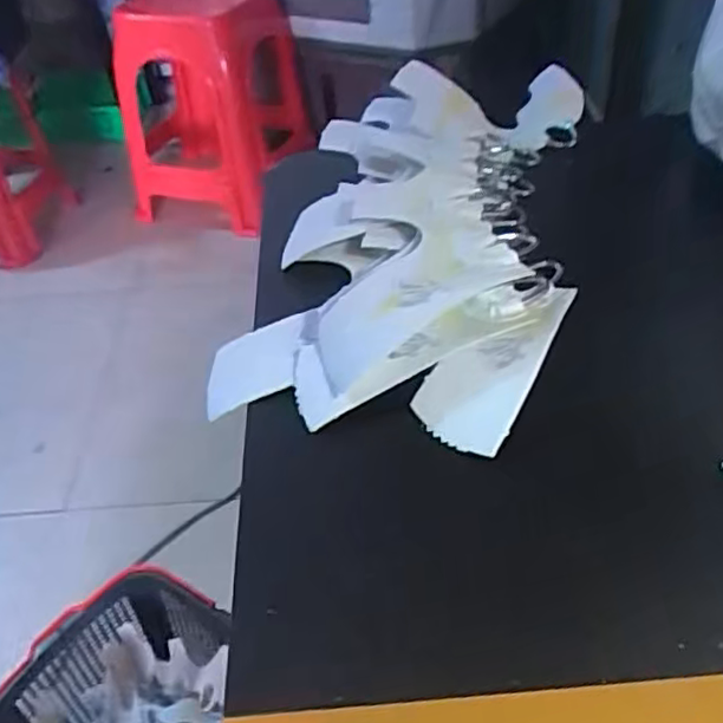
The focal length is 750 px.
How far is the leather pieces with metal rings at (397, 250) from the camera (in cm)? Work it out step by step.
Edges: (432, 67), (432, 435)
True size: about 17.1 cm
Size in the image = 435 - 67 = 368 px
Distance from the camera = focal length * true size / size in the image = 750 * 17.1 / 368 = 34.9 cm
